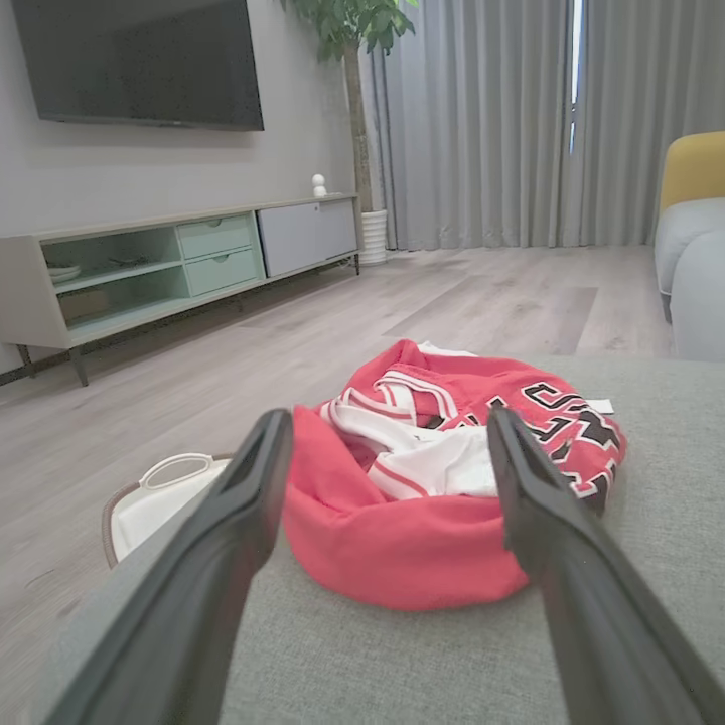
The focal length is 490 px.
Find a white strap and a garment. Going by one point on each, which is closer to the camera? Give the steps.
White strap: at (191, 456), depth ≈ 81.3 cm
Garment: at (393, 517), depth ≈ 23.8 cm
Comparison: 23.8 < 81.3
Answer: garment
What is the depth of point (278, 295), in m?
2.793
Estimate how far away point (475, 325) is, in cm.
193.4
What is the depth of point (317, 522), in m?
0.249
